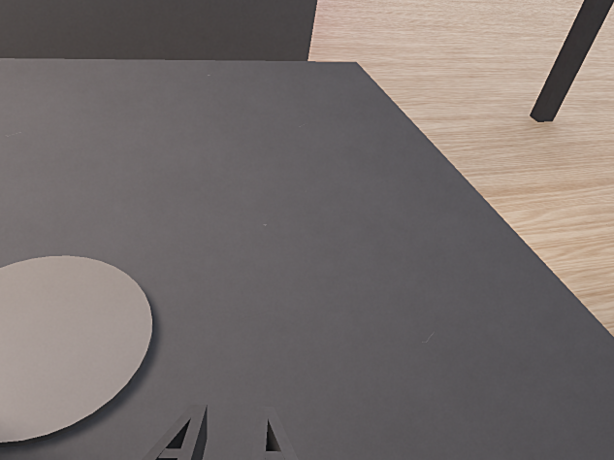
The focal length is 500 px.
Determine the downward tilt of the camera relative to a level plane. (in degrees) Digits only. 40
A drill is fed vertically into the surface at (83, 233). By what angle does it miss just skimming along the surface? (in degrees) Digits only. 90
